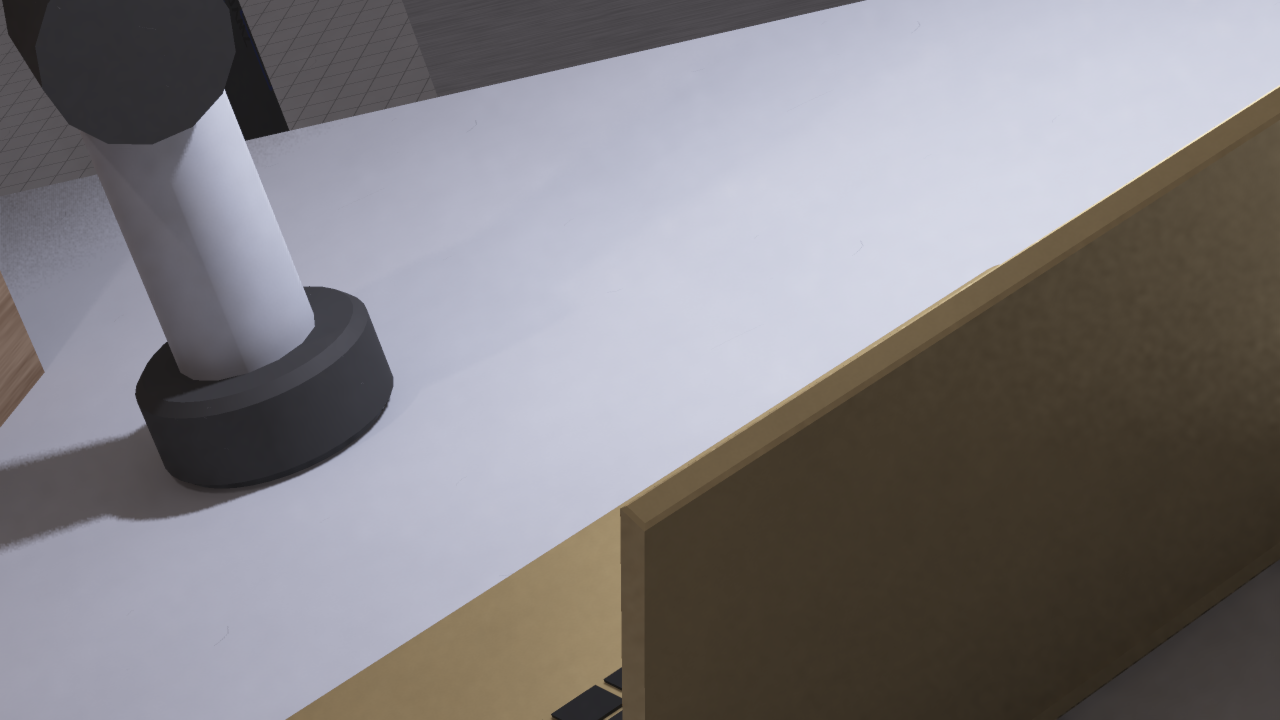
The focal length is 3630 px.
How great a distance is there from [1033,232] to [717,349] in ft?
0.37

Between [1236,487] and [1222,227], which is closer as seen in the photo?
[1222,227]

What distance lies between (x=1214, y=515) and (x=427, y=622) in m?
0.28

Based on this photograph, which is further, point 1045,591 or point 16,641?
point 16,641

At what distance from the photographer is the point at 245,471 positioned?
1235 millimetres

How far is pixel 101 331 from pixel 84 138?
202 millimetres

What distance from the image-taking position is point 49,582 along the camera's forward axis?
1225 mm

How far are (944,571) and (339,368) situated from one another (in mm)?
413

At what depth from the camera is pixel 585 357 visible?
49.15 inches

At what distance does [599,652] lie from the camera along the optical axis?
1044 mm

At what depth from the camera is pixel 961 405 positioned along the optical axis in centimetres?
81.8

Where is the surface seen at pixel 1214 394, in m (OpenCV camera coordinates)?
(0.143, 0.009, 0.905)

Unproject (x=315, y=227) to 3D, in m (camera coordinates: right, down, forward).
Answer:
(-0.128, -0.052, 1.430)

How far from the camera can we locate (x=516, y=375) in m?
1.25

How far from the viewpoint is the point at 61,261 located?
1484mm

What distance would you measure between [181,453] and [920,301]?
0.26 m

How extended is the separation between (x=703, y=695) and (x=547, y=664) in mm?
230

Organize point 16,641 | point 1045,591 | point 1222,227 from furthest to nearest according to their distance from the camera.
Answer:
1. point 16,641
2. point 1045,591
3. point 1222,227

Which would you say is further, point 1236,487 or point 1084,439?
point 1236,487

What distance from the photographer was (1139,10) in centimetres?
136.3

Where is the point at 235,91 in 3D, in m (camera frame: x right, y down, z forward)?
(-0.374, -0.248, 3.353)

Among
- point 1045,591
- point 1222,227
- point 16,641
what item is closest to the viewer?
point 1222,227

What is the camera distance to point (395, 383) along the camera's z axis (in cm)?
127.8
